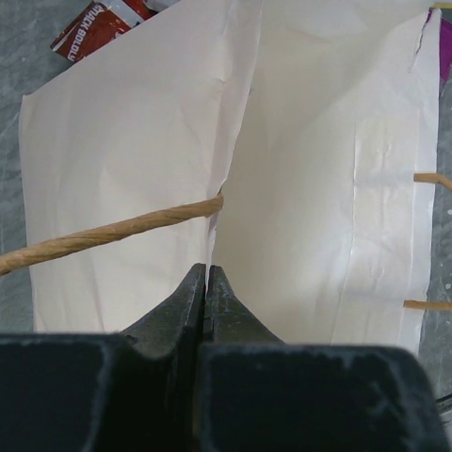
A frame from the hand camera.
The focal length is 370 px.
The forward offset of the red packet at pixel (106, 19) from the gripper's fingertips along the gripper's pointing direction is 33 cm.
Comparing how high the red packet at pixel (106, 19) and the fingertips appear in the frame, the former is higher.
